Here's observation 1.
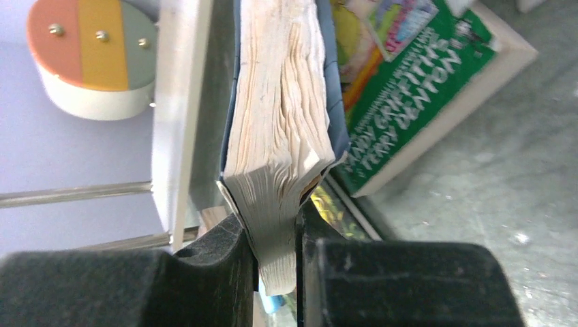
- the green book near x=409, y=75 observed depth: 166 mm
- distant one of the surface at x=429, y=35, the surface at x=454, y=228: the surface at x=454, y=228
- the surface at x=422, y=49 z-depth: 157 mm
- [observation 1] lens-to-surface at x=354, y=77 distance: 203 mm
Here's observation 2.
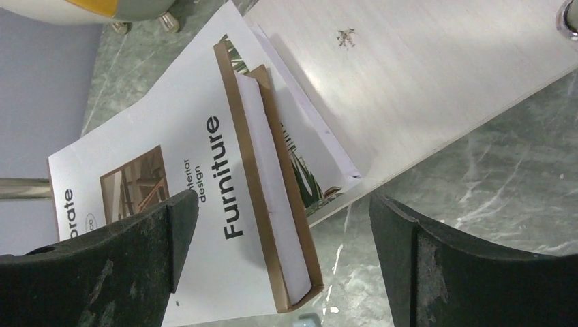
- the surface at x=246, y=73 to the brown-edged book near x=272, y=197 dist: 107 mm
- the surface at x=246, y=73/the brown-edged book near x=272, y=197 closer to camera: the brown-edged book near x=272, y=197
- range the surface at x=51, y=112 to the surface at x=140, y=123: 418 mm
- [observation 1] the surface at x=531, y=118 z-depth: 144 mm
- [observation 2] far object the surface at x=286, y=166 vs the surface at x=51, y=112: the surface at x=51, y=112
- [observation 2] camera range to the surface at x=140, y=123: 212 mm
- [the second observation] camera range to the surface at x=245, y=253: 161 mm
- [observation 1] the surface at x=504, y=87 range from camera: 153 mm
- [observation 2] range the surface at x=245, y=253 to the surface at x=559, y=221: 224 mm
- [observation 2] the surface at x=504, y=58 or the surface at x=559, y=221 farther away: the surface at x=559, y=221
